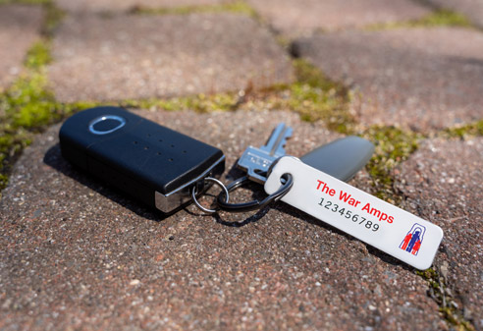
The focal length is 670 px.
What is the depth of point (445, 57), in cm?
37.3
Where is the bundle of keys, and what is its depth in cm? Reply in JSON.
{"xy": [280, 175], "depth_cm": 23.7}
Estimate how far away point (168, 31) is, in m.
0.390
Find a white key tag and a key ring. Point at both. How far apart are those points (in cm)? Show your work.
White key tag: pixel (357, 213), depth ~ 22.9 cm
Key ring: pixel (253, 202), depth ~ 21.9 cm
Difference across the image ~ 3.6 cm
Depth difference = 22.9 - 21.9 = 1.0 cm
Distance = sqrt(difference across the image**2 + depth difference**2) = sqrt(3.6**2 + 1.0**2) = 3.7 cm
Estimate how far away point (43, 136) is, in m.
0.282
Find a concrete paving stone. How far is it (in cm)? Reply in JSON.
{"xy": [162, 57], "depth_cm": 35.7}
